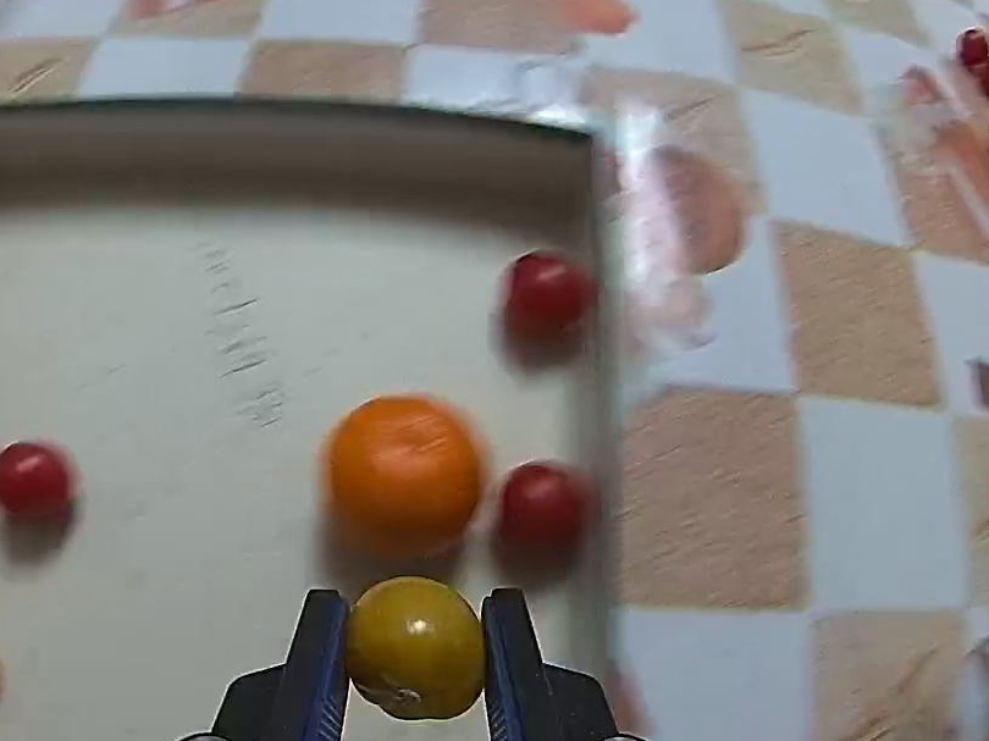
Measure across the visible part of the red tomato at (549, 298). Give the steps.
Real size ≈ 2.4 cm
Opposite edges: (549, 252), (549, 338)
Size in the image = 338 − 252 = 86 px
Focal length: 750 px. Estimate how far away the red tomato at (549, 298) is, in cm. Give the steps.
Depth = focal length × real size ÷ size in the image = 750 × 2.4 ÷ 86 = 20.9 cm
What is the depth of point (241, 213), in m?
0.22
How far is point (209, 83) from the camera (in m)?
0.25
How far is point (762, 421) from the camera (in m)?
0.21
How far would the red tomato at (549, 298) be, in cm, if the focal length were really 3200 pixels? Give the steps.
Depth = focal length × real size ÷ size in the image = 3200 × 2.4 ÷ 86 = 89.3 cm
